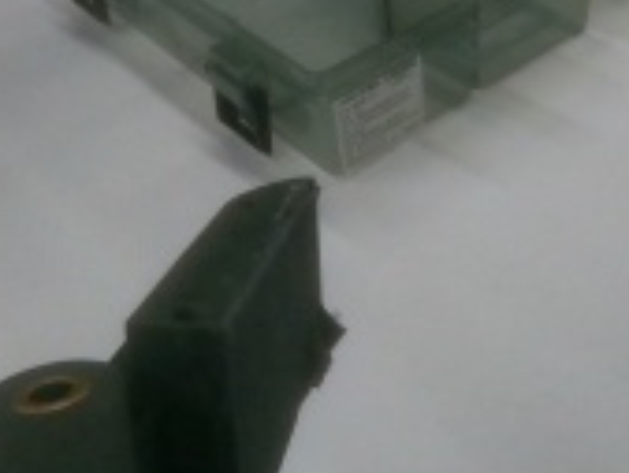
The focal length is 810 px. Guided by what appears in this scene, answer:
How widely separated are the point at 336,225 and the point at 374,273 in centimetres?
2.4

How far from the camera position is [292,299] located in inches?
3.52

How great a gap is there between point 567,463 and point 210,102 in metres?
0.184

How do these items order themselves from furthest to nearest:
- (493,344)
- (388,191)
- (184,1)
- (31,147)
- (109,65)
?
(109,65)
(31,147)
(184,1)
(388,191)
(493,344)

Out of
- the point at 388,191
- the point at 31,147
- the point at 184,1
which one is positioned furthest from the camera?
the point at 31,147

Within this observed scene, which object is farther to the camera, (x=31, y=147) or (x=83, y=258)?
(x=31, y=147)

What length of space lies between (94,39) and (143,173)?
9.2cm

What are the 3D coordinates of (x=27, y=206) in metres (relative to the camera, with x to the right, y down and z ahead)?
(-0.090, -0.010, 0.280)

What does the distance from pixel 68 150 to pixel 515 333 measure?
169 mm

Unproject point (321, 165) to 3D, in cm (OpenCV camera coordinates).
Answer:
(0.3, -2.3, 26.8)

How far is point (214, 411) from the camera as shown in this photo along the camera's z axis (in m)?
0.072

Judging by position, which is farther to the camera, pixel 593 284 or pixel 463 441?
pixel 593 284

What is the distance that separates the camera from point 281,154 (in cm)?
27.8

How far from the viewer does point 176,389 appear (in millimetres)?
72

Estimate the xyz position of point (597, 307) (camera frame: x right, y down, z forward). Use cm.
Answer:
(7.7, 2.0, 21.4)

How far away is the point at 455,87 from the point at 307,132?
0.179ft

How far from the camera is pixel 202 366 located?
7.1cm

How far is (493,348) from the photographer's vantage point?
21.2 cm

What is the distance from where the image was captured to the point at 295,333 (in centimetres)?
9.0

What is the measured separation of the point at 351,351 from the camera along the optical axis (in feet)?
0.720

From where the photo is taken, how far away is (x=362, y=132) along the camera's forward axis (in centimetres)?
25.6

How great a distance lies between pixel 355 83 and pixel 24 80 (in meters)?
0.152

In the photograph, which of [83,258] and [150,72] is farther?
[150,72]
